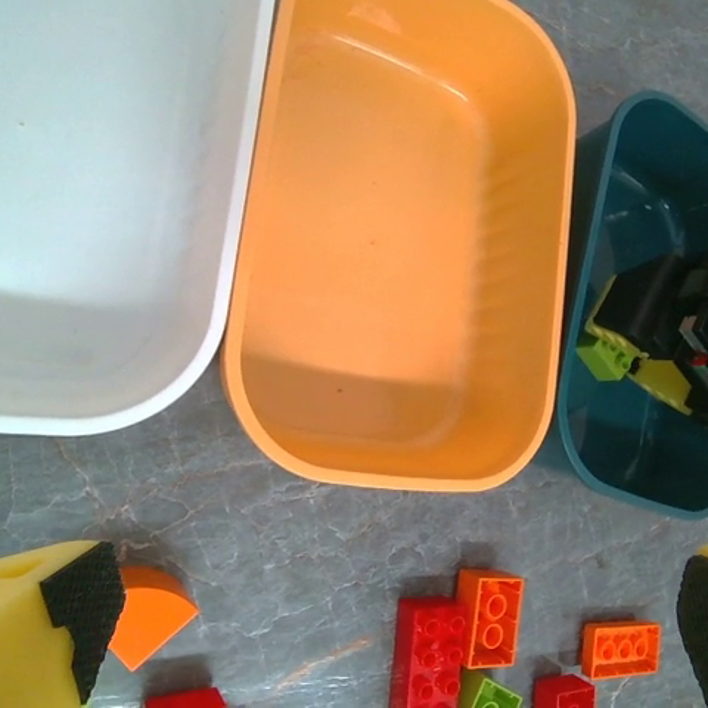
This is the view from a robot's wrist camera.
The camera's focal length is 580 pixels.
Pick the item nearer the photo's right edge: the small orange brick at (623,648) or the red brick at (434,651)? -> The small orange brick
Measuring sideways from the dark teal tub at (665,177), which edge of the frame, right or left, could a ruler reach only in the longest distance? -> Left
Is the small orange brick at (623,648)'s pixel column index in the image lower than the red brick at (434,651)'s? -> No
